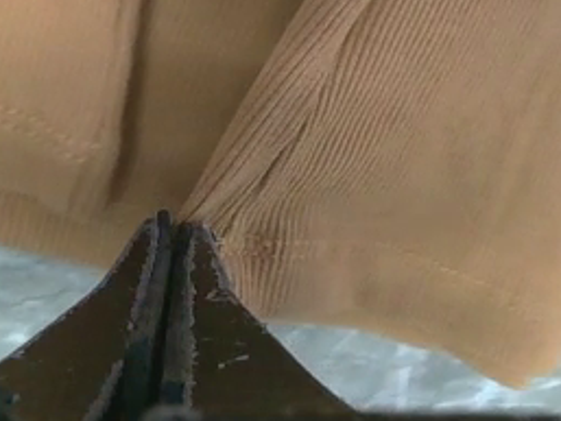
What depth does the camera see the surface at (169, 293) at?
approximately 10.8 centimetres
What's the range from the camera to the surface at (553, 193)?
approximately 18.8 centimetres
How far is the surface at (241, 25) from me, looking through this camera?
approximately 15.5 centimetres
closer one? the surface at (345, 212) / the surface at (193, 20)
the surface at (193, 20)
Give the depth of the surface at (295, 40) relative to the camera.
approximately 15.5 centimetres
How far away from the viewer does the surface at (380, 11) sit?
approximately 15.7 centimetres
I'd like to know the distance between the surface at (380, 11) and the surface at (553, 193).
approximately 6.0 centimetres
